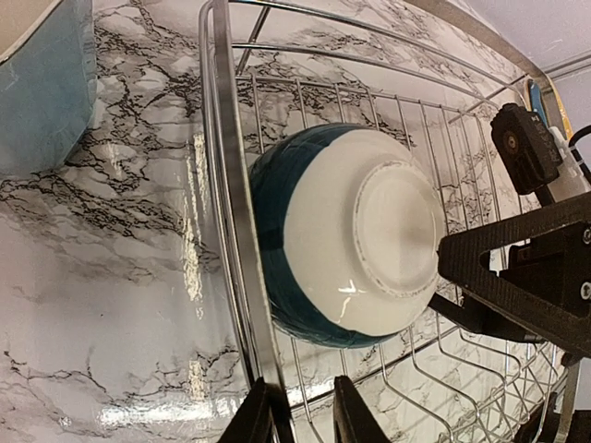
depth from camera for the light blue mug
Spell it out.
seven centimetres
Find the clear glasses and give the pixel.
not in view
